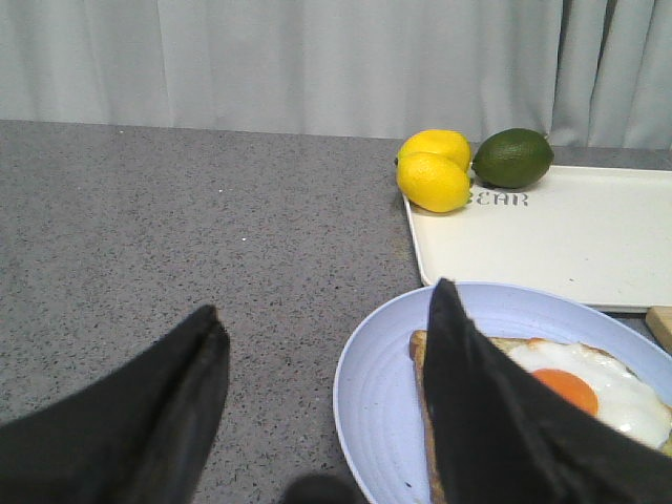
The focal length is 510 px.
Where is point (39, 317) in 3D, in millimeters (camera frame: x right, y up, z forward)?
(-222, -66, 387)

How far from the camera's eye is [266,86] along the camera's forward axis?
2.259 ft

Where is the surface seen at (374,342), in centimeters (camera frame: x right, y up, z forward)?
(2.6, -7.8, 35.1)

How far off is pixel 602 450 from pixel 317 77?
660 millimetres

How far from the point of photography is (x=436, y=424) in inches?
4.43

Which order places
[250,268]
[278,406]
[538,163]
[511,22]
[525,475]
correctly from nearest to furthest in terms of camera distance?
1. [525,475]
2. [278,406]
3. [250,268]
4. [538,163]
5. [511,22]

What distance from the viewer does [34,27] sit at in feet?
2.14

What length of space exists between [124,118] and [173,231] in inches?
11.80

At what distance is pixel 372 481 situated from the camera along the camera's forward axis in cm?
27.1

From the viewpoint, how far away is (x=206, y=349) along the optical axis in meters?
0.10

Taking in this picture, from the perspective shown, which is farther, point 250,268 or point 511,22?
point 511,22

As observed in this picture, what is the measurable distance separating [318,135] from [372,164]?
113 mm

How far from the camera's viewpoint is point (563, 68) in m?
0.68

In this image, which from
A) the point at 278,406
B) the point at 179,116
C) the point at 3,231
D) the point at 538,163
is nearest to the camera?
the point at 278,406

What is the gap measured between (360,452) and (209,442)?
0.20 m

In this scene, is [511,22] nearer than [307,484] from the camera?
No

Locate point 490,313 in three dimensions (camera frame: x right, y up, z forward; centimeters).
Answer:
(11.5, -6.3, 38.5)

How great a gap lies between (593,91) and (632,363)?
473 mm

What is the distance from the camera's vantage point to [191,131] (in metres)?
0.72

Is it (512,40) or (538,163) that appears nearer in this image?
(538,163)

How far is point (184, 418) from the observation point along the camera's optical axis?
3.46 inches

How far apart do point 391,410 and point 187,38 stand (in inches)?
21.02

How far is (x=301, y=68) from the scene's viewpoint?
2.222ft
